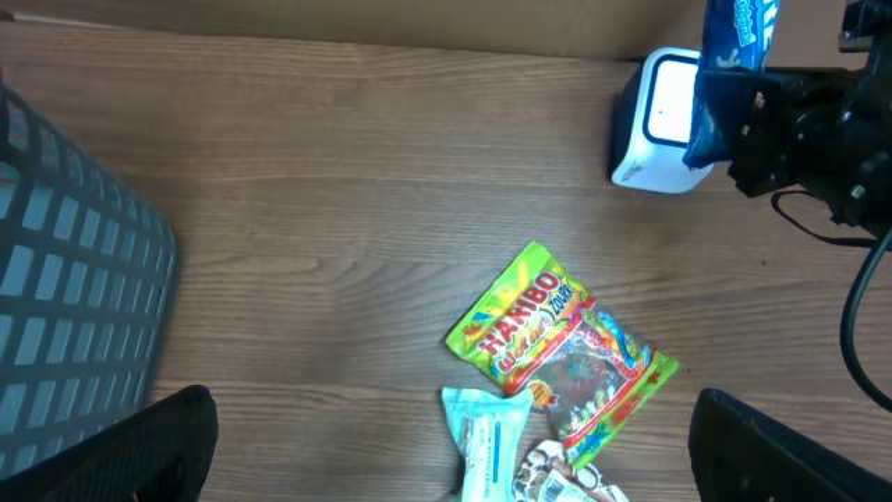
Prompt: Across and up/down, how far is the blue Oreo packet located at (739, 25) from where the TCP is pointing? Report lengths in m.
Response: right by 0.21 m; up by 0.08 m

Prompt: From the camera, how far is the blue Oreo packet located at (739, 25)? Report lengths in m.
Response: about 0.32 m

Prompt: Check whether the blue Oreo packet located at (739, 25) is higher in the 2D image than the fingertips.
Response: yes

